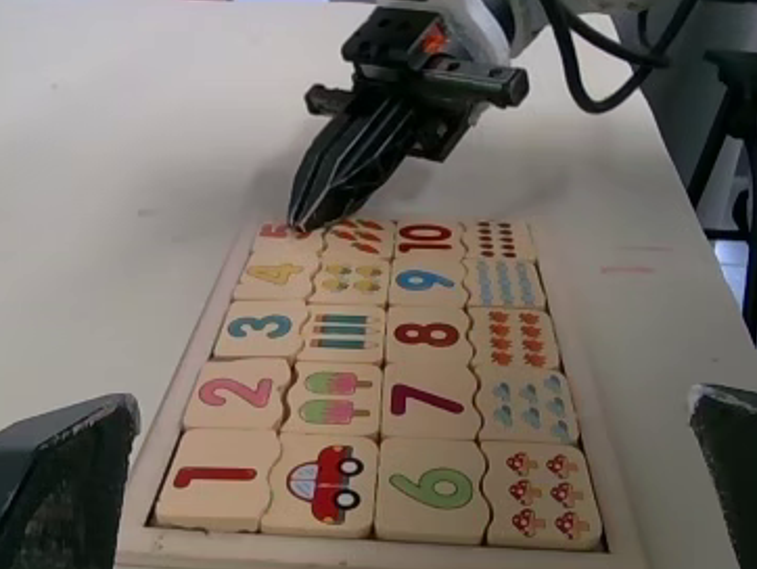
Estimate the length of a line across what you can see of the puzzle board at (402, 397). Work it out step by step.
Real size: about 12.9 cm
Edges: (172, 385), (598, 409)
Apparent size = sqrt((598 - 172)^2 + (409 - 385)^2) = 427 px
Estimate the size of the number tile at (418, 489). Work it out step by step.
Real size: about 2.6 cm
Edges: (378, 488), (481, 493)
Apparent size = sqrt((481 - 378)^2 + (493 - 488)^2) = 103 px
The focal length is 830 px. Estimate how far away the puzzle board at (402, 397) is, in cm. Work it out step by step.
Distance = focal length * real size / apparent size = 830 * 12.9 / 427 = 25.1 cm
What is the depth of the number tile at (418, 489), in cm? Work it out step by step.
Distance = focal length * real size / apparent size = 830 * 2.6 / 103 = 21.0 cm
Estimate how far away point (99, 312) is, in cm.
29.6
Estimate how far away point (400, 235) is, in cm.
34.0
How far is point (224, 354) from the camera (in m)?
0.267
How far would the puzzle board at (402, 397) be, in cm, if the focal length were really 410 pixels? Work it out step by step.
Distance = focal length * real size / apparent size = 410 * 12.9 / 427 = 12.4 cm
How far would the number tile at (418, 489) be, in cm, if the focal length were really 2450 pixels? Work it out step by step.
Distance = focal length * real size / apparent size = 2450 * 2.6 / 103 = 61.8 cm
